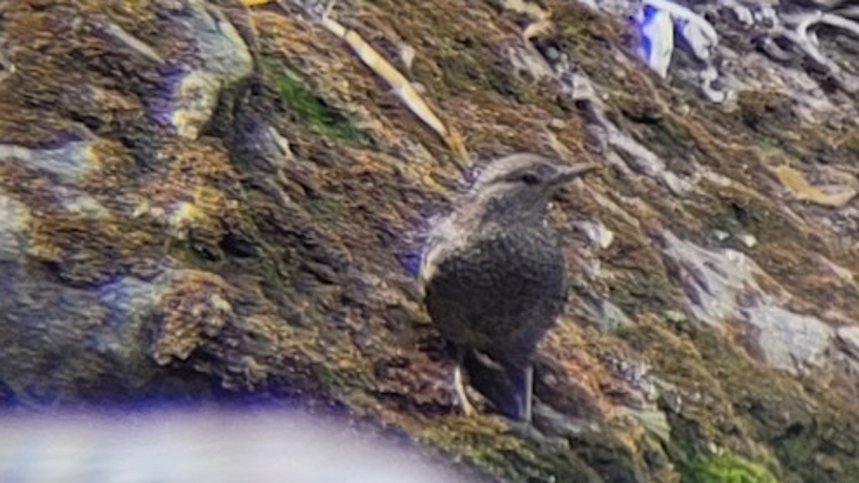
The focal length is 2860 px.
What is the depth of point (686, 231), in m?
1.978
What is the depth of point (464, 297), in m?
1.777
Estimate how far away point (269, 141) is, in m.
1.832
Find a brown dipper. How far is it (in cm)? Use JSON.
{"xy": [500, 271], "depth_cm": 180.2}
